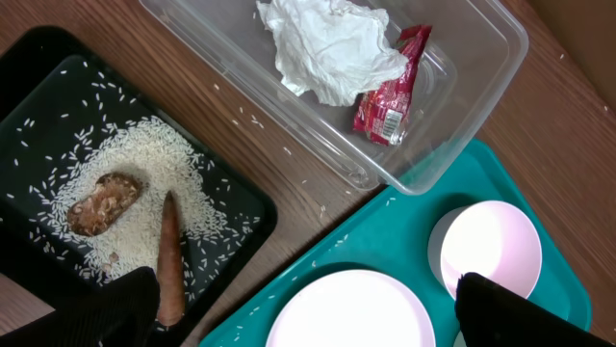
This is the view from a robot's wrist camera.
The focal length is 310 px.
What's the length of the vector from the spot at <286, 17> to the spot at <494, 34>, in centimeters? 19.3 centimeters
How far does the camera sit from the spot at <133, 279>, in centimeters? 8.3 centimeters
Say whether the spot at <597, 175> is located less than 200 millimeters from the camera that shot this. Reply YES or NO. NO
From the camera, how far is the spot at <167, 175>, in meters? 0.311 meters
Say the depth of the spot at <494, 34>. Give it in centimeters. 28.5 centimeters
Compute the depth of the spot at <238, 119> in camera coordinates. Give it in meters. 0.328 meters
